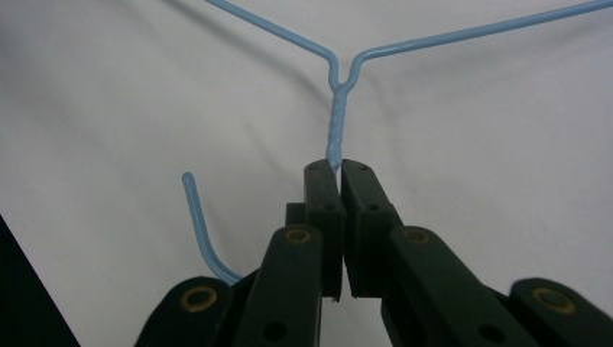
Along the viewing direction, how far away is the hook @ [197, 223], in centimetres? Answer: 17 centimetres or so.
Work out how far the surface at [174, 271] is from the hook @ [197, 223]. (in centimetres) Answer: About 3 centimetres.
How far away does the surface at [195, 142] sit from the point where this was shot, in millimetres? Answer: Close to 171 millimetres.
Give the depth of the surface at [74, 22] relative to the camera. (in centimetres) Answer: Somewhere near 19 centimetres.
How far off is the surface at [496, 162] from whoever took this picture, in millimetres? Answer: The depth is 155 millimetres.
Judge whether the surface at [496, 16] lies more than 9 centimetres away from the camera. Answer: yes
